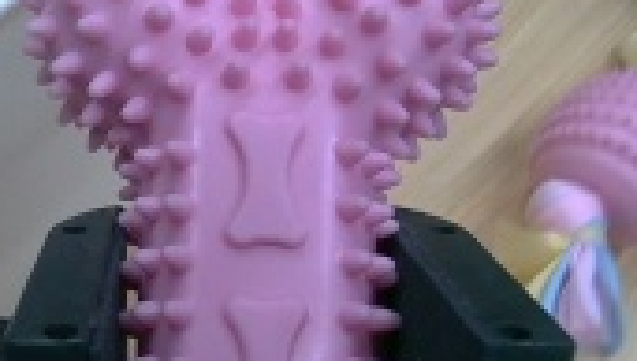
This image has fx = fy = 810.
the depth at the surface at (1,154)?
~16.2 cm
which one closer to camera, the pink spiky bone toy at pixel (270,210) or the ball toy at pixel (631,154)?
the pink spiky bone toy
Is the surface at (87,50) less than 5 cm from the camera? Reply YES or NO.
NO
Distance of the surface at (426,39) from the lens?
~9.5 cm
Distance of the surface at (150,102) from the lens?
~8.9 cm
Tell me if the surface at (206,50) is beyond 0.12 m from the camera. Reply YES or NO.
NO
